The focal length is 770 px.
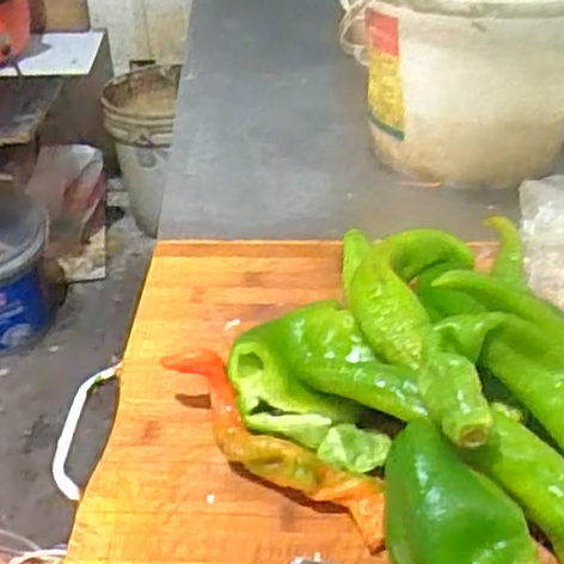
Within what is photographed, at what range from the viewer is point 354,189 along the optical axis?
0.729 metres

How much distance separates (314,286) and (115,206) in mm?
1581

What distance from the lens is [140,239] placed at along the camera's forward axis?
1.943 meters

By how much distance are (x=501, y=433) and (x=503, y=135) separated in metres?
0.362

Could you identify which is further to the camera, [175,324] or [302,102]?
[302,102]

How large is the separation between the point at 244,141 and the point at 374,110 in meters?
0.153

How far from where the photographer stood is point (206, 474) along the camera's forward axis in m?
0.444

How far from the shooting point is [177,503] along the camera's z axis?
16.87 inches

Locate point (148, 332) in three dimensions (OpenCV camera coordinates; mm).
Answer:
(-93, 35, 539)

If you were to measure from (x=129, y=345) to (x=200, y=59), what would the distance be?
606 mm

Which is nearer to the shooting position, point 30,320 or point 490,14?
point 490,14

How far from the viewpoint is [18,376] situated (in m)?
1.670

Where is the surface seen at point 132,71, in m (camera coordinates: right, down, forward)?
(-0.381, -0.536, 1.943)

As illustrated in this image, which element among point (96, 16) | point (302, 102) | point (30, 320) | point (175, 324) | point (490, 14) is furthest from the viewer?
point (96, 16)

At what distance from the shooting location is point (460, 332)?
41.1 centimetres

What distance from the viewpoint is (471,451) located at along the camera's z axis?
0.392 metres

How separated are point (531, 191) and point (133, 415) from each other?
1.275 ft

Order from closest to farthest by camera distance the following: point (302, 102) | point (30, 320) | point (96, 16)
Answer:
point (302, 102) → point (30, 320) → point (96, 16)

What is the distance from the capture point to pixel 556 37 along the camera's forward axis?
24.67 inches

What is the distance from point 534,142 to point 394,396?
374mm

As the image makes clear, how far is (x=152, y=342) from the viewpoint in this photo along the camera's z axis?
532mm

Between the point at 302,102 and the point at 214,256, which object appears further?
the point at 302,102

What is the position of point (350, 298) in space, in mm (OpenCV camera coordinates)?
(44, 10, 490)
